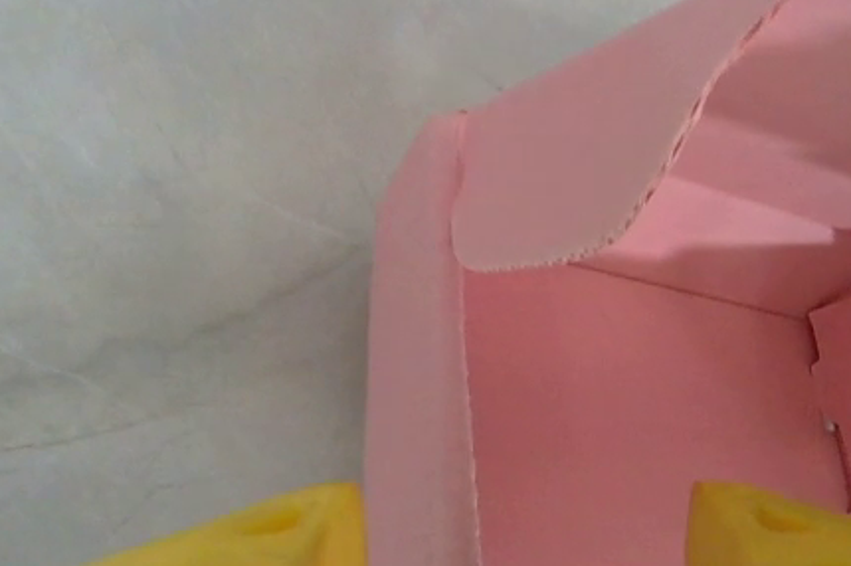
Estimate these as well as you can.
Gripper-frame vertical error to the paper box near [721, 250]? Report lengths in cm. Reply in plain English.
You'd move 3 cm down.
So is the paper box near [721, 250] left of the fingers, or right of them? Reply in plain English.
Looks like right.
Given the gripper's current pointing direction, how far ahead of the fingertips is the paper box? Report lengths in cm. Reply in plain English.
12 cm ahead.
